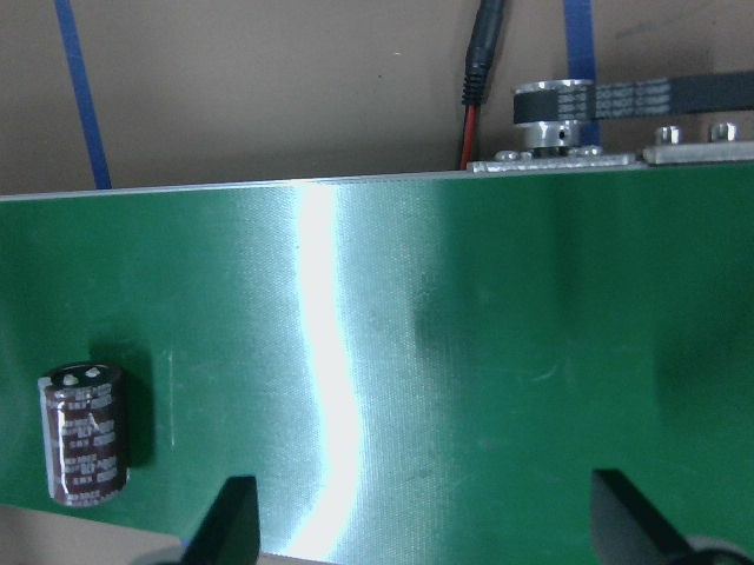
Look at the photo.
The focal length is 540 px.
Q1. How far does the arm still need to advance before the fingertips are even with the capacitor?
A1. 2.1in

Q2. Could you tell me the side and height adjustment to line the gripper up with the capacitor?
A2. 5.0in left and 0.4in up

